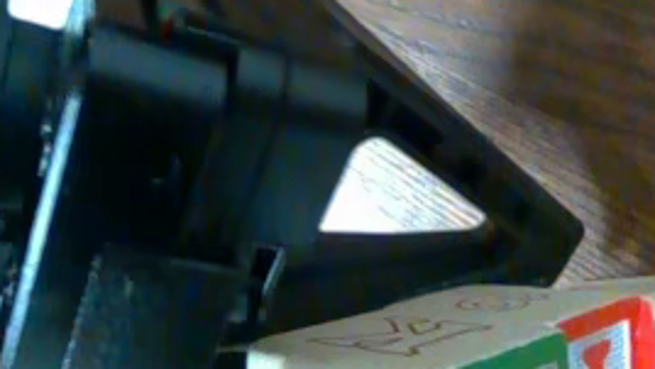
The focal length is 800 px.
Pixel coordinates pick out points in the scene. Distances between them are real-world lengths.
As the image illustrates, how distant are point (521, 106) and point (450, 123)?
0.056 meters

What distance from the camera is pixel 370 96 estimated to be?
0.112 m

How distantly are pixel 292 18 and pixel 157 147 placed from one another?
0.028 meters

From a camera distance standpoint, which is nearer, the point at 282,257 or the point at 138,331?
the point at 138,331

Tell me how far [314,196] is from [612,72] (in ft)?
0.340

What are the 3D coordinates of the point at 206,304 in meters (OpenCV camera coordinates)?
(-0.013, 0.012, 0.081)

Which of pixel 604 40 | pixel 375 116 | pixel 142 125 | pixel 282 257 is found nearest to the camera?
pixel 142 125

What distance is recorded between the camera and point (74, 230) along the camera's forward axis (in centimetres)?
7.2

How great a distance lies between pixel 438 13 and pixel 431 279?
72 mm

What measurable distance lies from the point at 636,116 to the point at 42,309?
4.96 inches

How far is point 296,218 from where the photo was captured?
0.271 ft

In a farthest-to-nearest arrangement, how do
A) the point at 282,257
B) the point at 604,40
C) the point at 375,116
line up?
1. the point at 604,40
2. the point at 282,257
3. the point at 375,116

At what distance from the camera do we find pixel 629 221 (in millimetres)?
163

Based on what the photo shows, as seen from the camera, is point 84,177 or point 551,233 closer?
point 84,177

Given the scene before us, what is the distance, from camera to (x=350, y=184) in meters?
0.205

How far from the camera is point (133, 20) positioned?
0.243 feet

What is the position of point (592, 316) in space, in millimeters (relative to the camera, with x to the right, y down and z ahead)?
(40, 20, 121)

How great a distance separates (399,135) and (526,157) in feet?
0.213

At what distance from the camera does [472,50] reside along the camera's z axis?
0.183 m

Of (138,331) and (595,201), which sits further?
(595,201)

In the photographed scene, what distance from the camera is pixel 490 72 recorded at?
18.0 cm

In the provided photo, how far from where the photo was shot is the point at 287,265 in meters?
0.138

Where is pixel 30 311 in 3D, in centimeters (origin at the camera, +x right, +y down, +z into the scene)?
(-2.9, 1.2, 7.5)
